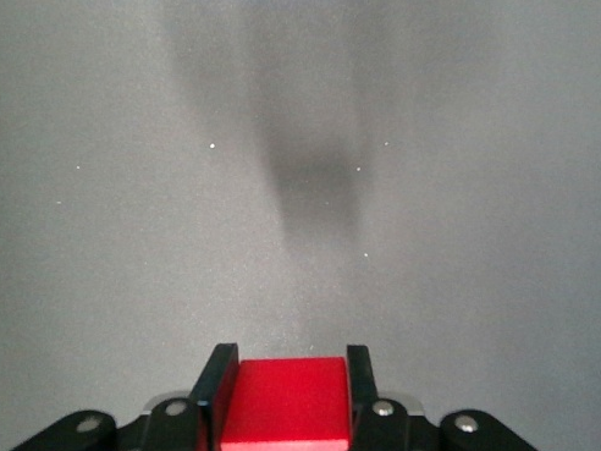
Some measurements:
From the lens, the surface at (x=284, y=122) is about twenty-two centimetres away.
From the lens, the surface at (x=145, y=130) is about twenty-two centimetres away.
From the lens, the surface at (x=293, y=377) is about fourteen centimetres away.
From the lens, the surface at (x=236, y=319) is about twenty-five centimetres away.
